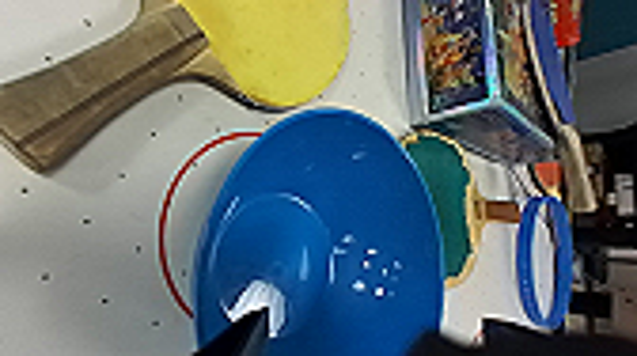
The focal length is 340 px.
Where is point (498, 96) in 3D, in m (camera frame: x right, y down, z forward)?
(0.149, -0.067, 0.284)

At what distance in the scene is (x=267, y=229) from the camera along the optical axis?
0.218 metres

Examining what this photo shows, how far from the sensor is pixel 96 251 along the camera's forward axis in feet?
0.515

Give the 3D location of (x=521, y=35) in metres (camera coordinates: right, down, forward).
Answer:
(0.214, -0.150, 0.362)

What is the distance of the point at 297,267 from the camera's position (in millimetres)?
228

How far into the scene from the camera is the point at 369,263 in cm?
23.3

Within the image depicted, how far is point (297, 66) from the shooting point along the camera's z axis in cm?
23.7

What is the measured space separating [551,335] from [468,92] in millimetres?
264

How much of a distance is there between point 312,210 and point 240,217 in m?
0.054

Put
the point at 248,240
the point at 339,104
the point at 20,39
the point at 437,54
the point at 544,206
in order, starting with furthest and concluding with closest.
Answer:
the point at 544,206 → the point at 437,54 → the point at 339,104 → the point at 248,240 → the point at 20,39

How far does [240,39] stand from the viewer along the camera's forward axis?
0.683 ft

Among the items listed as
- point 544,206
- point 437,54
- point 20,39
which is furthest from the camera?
point 544,206

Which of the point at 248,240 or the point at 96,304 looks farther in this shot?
the point at 248,240

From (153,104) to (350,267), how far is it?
158mm

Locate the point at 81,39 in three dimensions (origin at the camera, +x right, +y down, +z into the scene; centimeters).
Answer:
(-11.2, -6.6, 16.3)

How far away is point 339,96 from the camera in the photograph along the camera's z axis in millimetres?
279

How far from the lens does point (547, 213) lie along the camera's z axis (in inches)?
23.32

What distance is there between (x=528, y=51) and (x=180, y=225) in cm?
38.2

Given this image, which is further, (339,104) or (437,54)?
(437,54)

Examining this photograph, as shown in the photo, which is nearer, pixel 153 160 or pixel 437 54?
pixel 153 160

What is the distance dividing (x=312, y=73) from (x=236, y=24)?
2.43 inches

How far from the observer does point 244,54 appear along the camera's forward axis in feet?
0.684

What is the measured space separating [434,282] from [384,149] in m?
0.090
